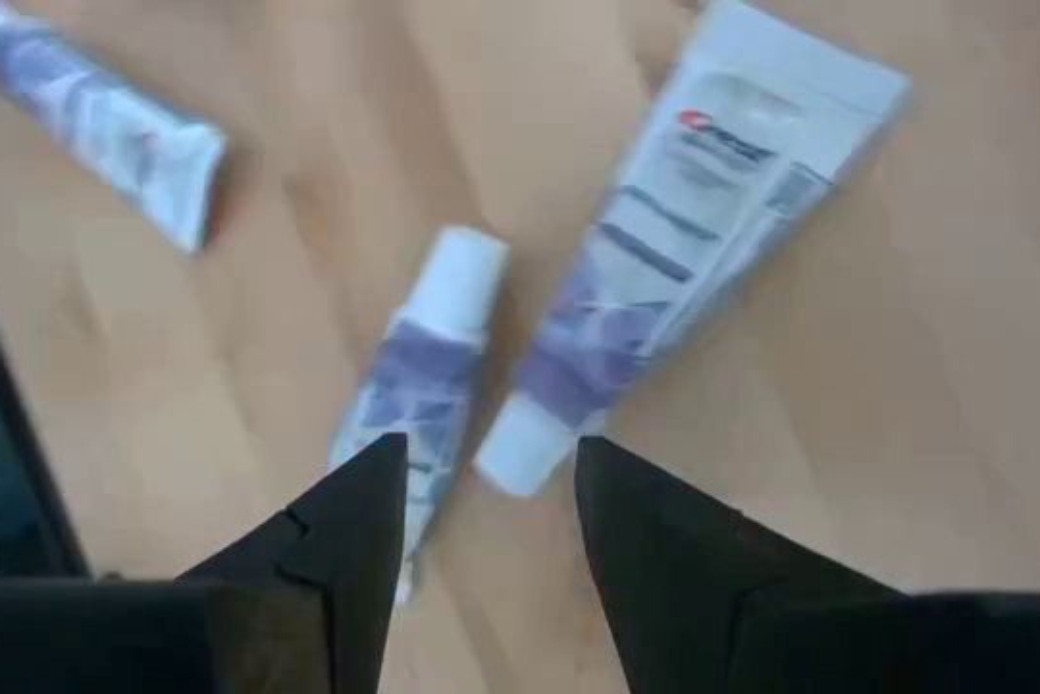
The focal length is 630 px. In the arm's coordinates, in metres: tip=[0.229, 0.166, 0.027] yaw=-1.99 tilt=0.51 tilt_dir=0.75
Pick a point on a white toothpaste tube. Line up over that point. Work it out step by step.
White toothpaste tube: at (773, 105)
Where the gripper would land: (555, 418)
Error right in the picture ≈ 0.037 m
Error up in the picture ≈ 0.062 m
Picture right, in the arm's axes = (cos(yaw), sin(yaw)) = (cos(-1.99), sin(-1.99)) = (-0.407, -0.913)
Picture up, in the arm's axes = (-sin(yaw), cos(yaw)) = (0.913, -0.407)
Move = error right × picture right + error up × picture up = 0.037 × (-0.407, -0.913) + 0.062 × (0.913, -0.407) = (0.042, -0.059) m
Target = tip + move = (0.229, 0.166) + (0.042, -0.059) = (0.271, 0.107) m
Length of the move = √(0.042² + (-0.059)²) = 0.072 m
Lined up to begin with (within 0.02 m)? 0.072 ≥ 0.02, so no
